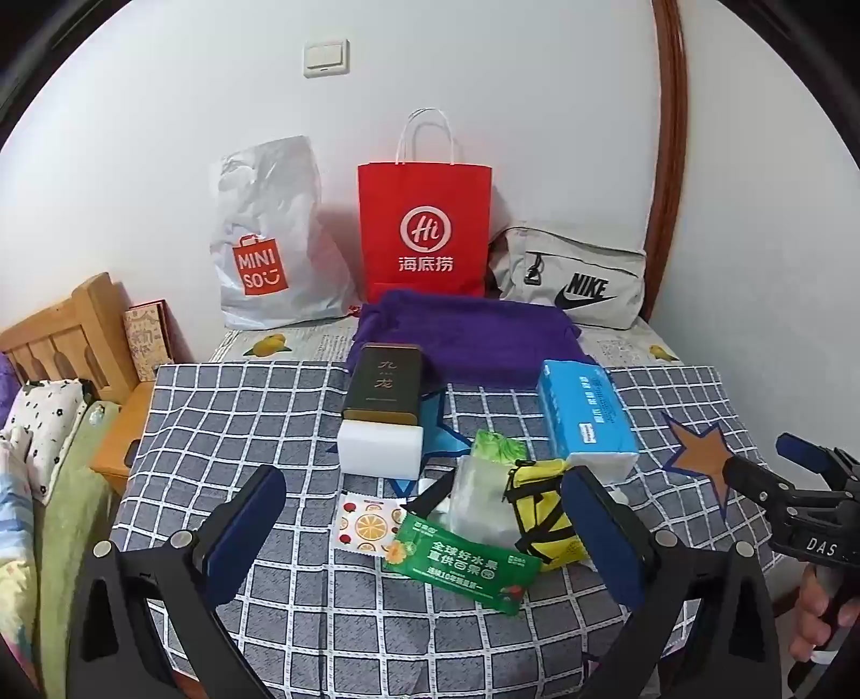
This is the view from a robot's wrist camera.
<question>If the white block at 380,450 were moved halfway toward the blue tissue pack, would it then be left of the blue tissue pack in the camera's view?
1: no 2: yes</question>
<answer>2</answer>
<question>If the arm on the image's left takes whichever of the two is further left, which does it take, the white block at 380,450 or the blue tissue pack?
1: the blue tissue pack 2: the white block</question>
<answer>2</answer>
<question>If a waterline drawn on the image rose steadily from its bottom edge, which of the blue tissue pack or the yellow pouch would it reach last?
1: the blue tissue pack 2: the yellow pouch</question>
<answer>1</answer>
